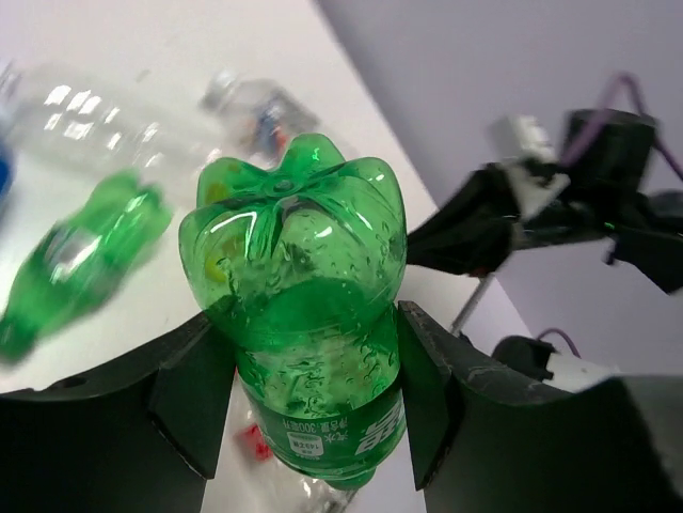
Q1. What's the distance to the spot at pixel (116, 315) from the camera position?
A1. The camera's distance to the spot at pixel (116, 315) comes out to 35.1 cm.

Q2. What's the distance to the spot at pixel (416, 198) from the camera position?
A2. The camera's distance to the spot at pixel (416, 198) comes out to 71.7 cm.

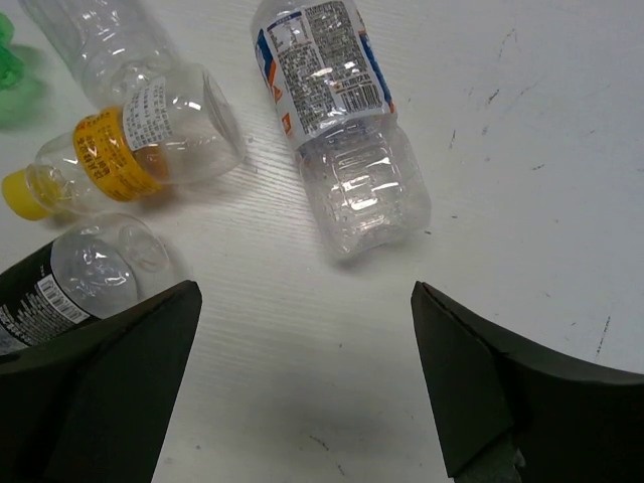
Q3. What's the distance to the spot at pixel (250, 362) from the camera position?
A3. The camera's distance to the spot at pixel (250, 362) comes out to 26.9 cm.

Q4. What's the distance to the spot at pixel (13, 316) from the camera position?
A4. The camera's distance to the spot at pixel (13, 316) comes out to 20.7 cm.

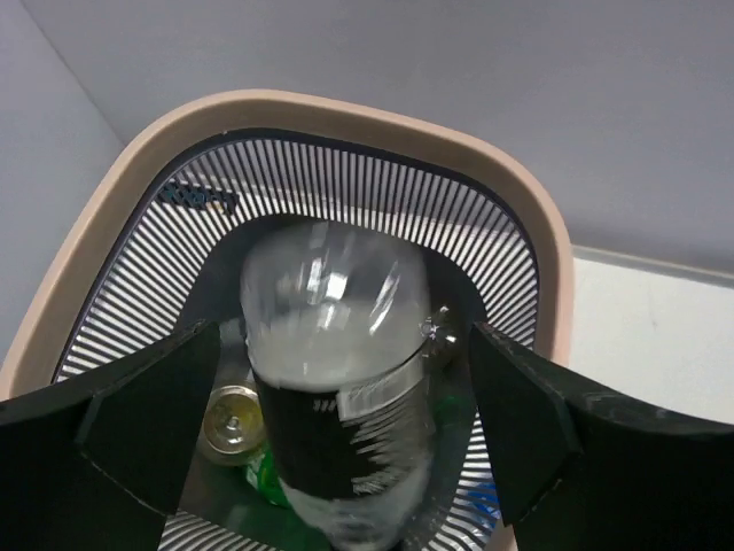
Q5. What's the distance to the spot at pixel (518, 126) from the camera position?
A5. The camera's distance to the spot at pixel (518, 126) comes out to 43.1 cm.

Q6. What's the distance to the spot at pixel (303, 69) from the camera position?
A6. The camera's distance to the spot at pixel (303, 69) comes out to 42.5 cm.

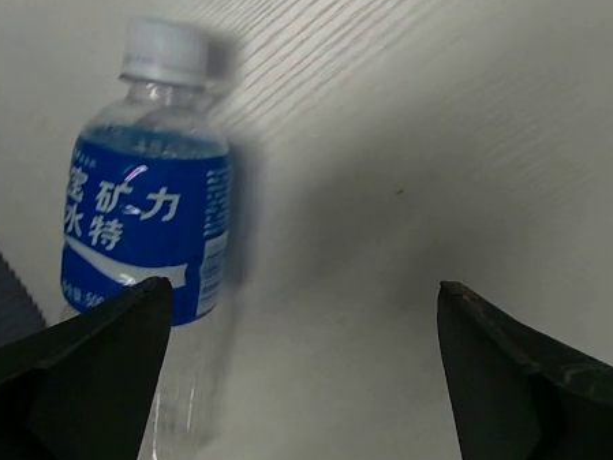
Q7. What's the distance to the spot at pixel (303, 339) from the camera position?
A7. The camera's distance to the spot at pixel (303, 339) comes out to 27.1 cm.

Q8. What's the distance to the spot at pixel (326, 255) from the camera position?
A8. The camera's distance to the spot at pixel (326, 255) comes out to 25.6 cm.

